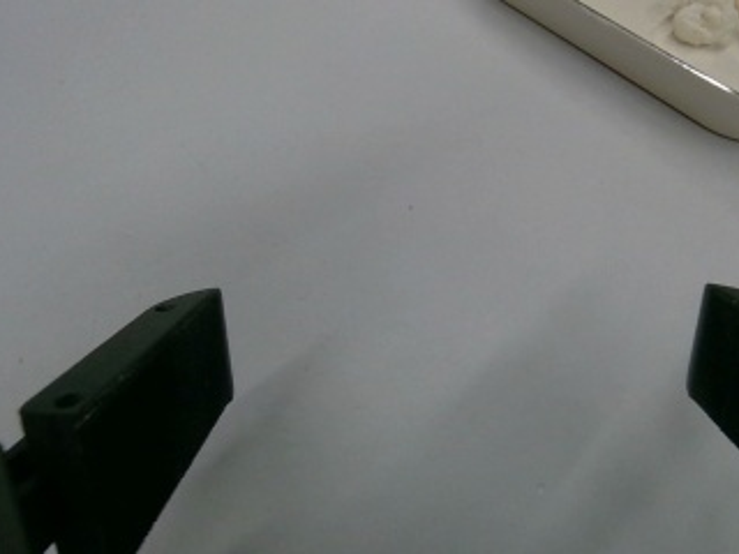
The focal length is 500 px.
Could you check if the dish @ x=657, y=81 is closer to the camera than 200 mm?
yep
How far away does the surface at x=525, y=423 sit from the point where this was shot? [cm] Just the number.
11.1
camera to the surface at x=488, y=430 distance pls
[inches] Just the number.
4.3
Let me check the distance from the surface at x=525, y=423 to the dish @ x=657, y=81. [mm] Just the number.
123
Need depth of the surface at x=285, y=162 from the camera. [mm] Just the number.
153
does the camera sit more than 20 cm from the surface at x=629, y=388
nope
